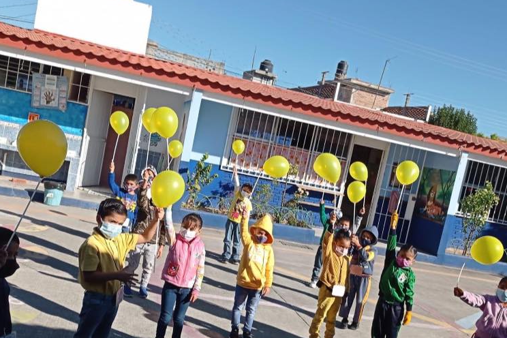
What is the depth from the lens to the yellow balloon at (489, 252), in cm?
530.7
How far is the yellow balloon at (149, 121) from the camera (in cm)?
755.9
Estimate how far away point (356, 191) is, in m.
8.062
